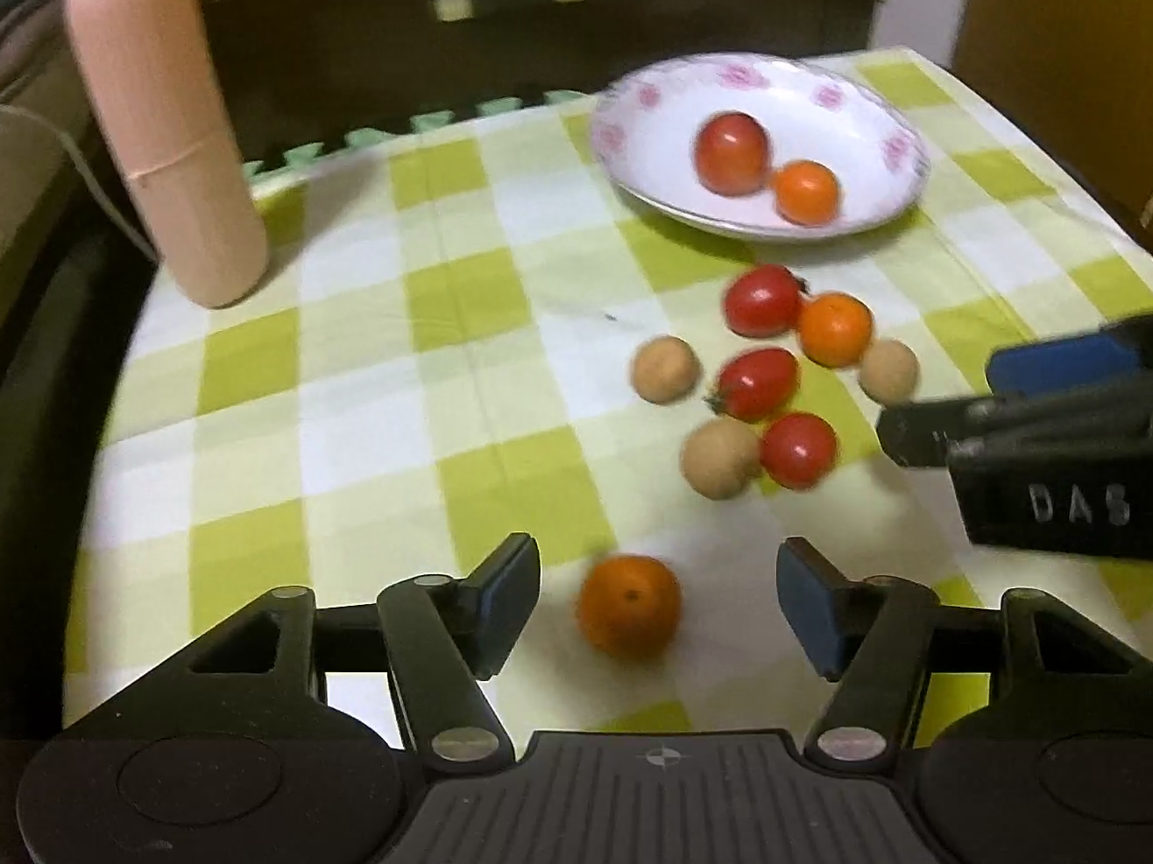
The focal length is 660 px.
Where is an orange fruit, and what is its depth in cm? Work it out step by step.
Location: (632, 600)
Edge pixels: (578, 598), (679, 615)
Span in the image = sqrt((679 - 578)**2 + (615 - 598)**2) = 102 px
True span ~ 3.1 cm
Depth = focal length * true span / span in the image = 660 * 3.1 / 102 = 20.1 cm
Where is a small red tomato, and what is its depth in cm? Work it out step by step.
Location: (797, 446)
Edge pixels: (771, 477), (825, 423)
Span in the image = sqrt((825 - 771)**2 + (477 - 423)**2) = 76 px
True span ~ 2.8 cm
Depth = focal length * true span / span in the image = 660 * 2.8 / 76 = 24.3 cm
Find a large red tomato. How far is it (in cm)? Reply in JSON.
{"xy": [730, 150], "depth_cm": 31.1}
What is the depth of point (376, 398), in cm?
25.9
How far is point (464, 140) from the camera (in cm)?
37.6
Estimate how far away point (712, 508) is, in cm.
23.6
